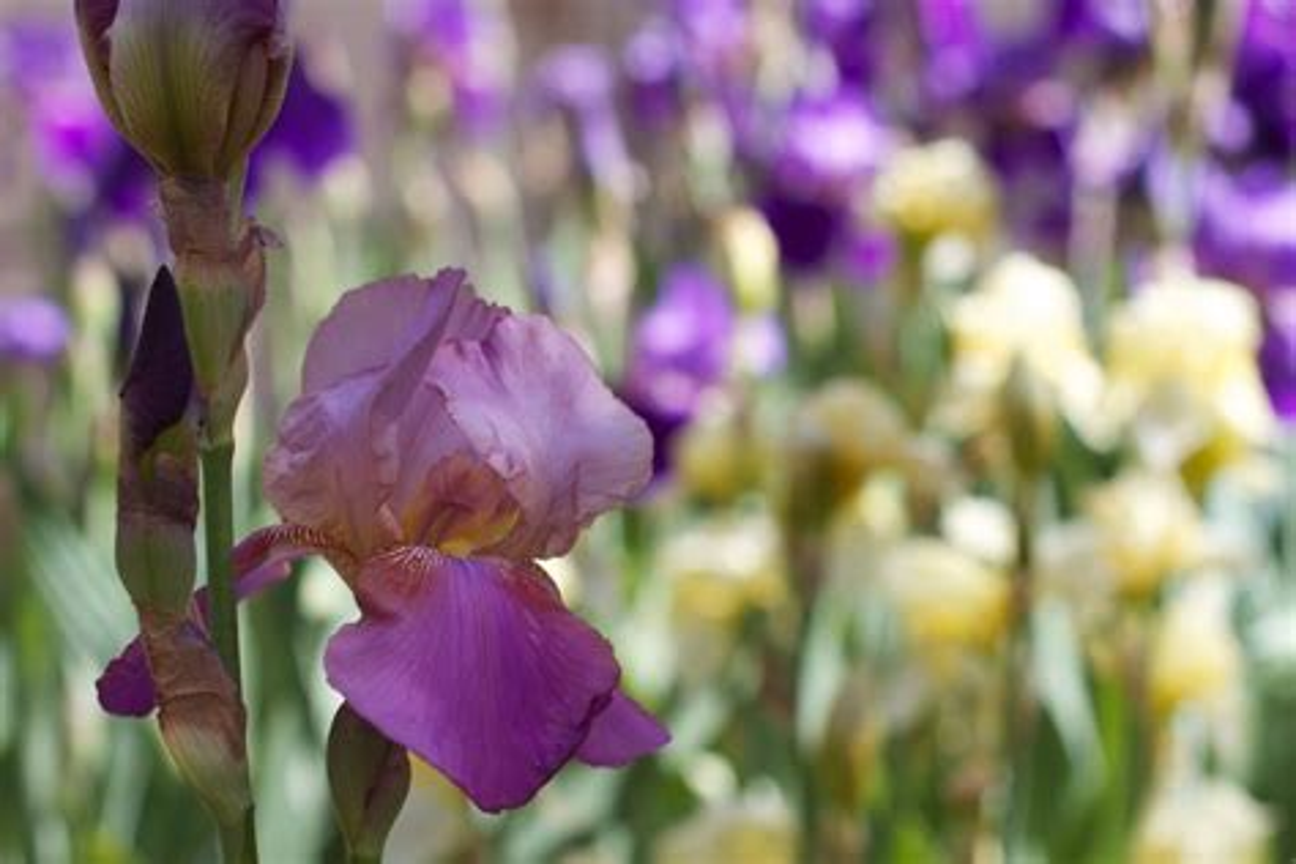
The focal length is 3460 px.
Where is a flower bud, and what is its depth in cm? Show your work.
Location: (157, 460)
Endpoints: (157, 611), (162, 269)
Size in pixels = √((162 − 157)² + (611 − 269)²) = 342 px
Actual size ≈ 8.1 cm
Depth = focal length × actual size ÷ size in pixels = 3460 × 8.1 ÷ 342 = 81.9 cm
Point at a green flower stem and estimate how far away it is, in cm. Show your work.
Location: (1021, 673)
Endpoints: (1013, 859), (1026, 471)
Size in pixels = √((1026 − 1013)² + (859 − 471)²) = 388 px
Actual size ≈ 17.7 cm
Depth = focal length × actual size ÷ size in pixels = 3460 × 17.7 ÷ 388 = 157.8 cm
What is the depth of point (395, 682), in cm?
79.9
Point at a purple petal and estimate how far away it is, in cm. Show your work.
Location: (474, 671)
Endpoints: (362, 602), (586, 734)
Size in pixels = √((586 − 362)² + (734 − 602)²) = 260 px
Actual size ≈ 6.1 cm
Depth = focal length × actual size ÷ size in pixels = 3460 × 6.1 ÷ 260 = 81.2 cm
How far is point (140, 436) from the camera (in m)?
0.809
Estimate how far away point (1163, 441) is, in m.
1.809
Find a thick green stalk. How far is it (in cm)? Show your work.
Location: (220, 553)
Endpoints: (214, 444), (236, 684)
Size in pixels = √((236 − 214)² + (684 − 444)²) = 241 px
Actual size ≈ 5.6 cm
Depth = focal length × actual size ÷ size in pixels = 3460 × 5.6 ÷ 241 = 80.4 cm
